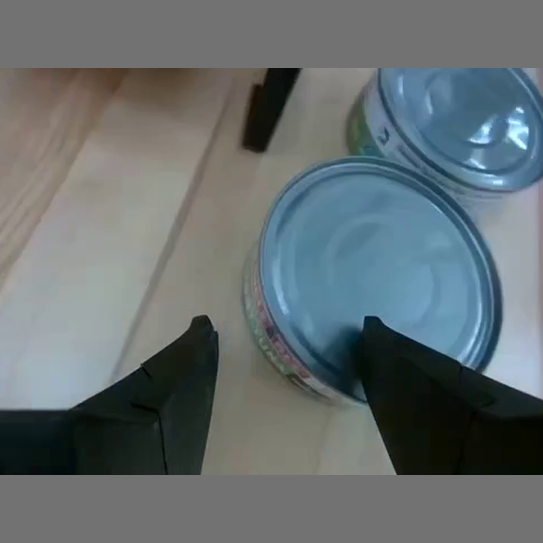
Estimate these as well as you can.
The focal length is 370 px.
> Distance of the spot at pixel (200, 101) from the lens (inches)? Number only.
6.3
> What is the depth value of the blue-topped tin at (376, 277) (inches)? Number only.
4.5
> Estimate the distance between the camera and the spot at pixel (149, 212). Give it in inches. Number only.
5.4
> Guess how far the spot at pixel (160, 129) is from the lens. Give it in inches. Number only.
5.9
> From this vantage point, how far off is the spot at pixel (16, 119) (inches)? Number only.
5.2
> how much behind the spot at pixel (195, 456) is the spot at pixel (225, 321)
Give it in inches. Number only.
2.1
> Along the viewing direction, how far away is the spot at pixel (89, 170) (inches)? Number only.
5.3
